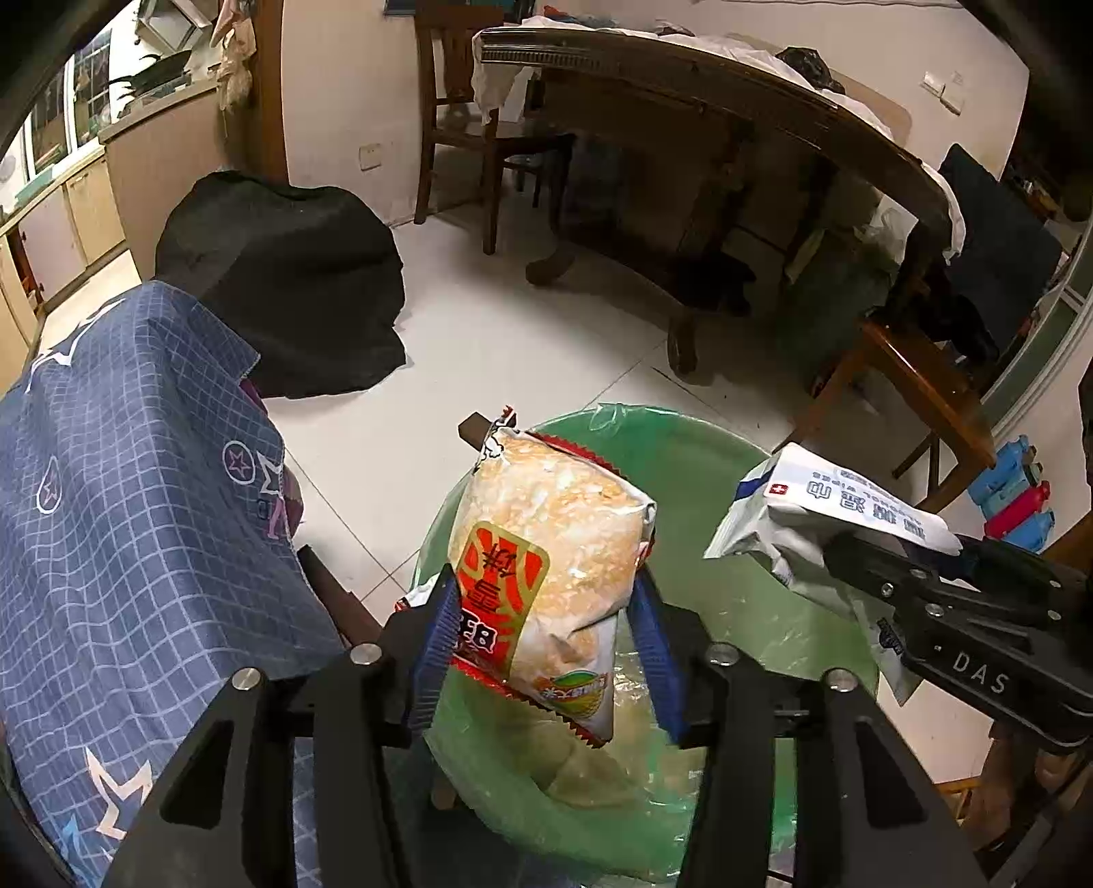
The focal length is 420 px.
**What's the minimum gripper opening that fits around the snack bag @ (548, 541)?**
4.6 cm

**How far into the scene is the snack bag @ (548, 541), counting from the camera?**
9.9 cm

